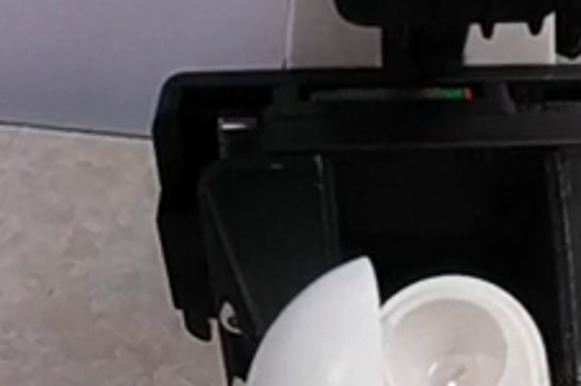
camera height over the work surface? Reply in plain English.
The lens's height over the work surface is 37.9 cm.

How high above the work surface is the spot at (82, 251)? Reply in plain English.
The spot at (82, 251) is 0.0 cm above the work surface.

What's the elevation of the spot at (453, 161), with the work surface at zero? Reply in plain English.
Measured up from the work surface, the spot at (453, 161) is at 29.6 cm.

